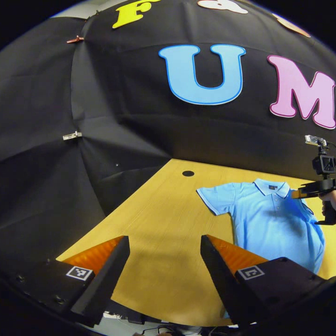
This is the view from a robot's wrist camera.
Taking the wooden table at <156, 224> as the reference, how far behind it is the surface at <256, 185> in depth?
About 14.0 cm
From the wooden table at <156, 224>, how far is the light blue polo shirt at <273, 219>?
About 35.8 cm
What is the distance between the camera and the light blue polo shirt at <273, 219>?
About 35.1 cm
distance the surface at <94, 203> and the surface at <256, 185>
About 80.2 cm
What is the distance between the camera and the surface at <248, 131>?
About 53.6 cm
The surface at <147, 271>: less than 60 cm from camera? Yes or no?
Yes
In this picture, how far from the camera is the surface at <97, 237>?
About 32.3 cm
